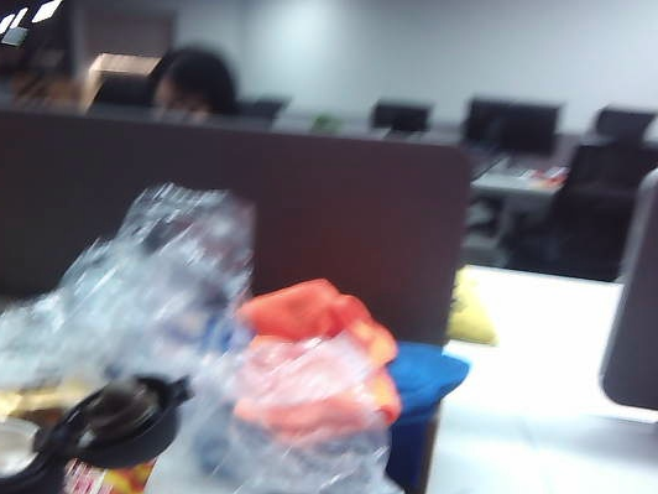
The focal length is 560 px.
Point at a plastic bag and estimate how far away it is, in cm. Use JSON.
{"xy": [140, 303], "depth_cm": 55.0}
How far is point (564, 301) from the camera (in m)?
1.251
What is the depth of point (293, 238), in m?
0.749
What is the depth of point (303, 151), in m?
0.712
